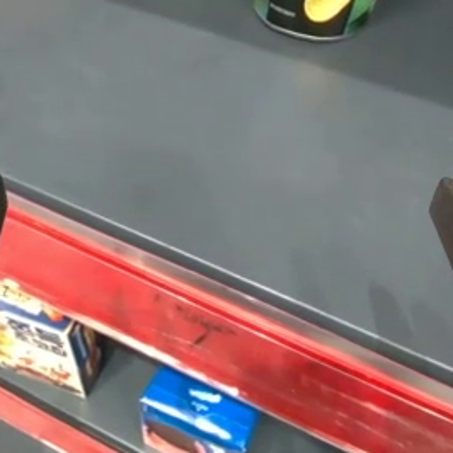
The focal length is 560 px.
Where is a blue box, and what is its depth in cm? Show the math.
Pixel: (198, 423)
Edge pixels: (142, 397), (245, 449)
Size in pixels = sqrt((245 - 142)**2 + (449 - 397)**2) = 115 px
True size ~ 8.9 cm
Depth = focal length * true size / size in pixels = 560 * 8.9 / 115 = 43.3 cm
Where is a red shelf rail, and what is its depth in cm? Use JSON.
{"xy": [361, 401], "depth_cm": 23.3}
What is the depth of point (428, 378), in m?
0.218
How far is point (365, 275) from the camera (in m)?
0.241
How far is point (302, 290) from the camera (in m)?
0.235
